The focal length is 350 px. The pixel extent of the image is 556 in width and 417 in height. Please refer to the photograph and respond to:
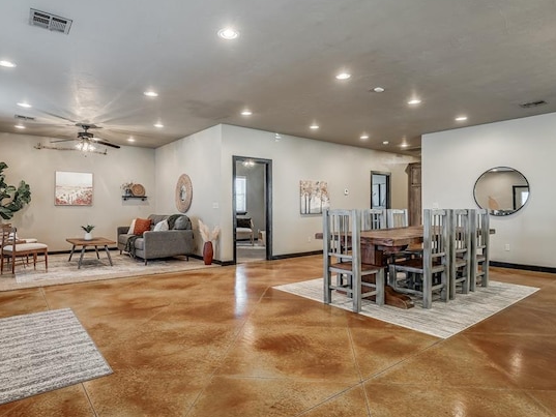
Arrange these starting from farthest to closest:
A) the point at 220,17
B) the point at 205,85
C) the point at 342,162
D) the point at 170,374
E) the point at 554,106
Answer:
the point at 342,162 → the point at 554,106 → the point at 205,85 → the point at 220,17 → the point at 170,374

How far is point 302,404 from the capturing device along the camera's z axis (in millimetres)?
2021

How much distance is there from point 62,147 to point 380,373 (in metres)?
8.63

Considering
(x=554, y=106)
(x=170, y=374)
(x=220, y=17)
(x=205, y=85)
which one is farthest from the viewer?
(x=554, y=106)

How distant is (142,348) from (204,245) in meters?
4.18

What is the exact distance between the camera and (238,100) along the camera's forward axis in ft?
17.4

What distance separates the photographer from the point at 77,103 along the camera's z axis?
17.7 feet

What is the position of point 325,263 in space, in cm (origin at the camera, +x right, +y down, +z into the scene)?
(56, 65, 423)

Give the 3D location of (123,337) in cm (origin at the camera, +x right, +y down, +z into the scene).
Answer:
(-133, 111, 299)

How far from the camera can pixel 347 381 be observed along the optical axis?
229 cm

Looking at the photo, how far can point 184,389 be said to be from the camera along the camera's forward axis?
2142mm

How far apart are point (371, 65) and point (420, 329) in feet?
9.30

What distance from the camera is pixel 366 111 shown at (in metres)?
6.00

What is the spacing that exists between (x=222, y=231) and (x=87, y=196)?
4100 millimetres

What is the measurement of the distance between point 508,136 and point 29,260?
9.71 metres

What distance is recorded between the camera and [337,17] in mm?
3006

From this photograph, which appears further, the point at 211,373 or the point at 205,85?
the point at 205,85

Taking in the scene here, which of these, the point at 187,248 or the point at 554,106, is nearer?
the point at 554,106

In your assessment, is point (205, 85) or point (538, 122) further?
point (538, 122)

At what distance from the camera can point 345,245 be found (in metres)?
4.07

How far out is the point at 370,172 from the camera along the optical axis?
979 centimetres

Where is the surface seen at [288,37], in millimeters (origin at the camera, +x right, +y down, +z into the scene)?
(93, -1611, 3348)

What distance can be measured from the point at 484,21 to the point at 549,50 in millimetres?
1158
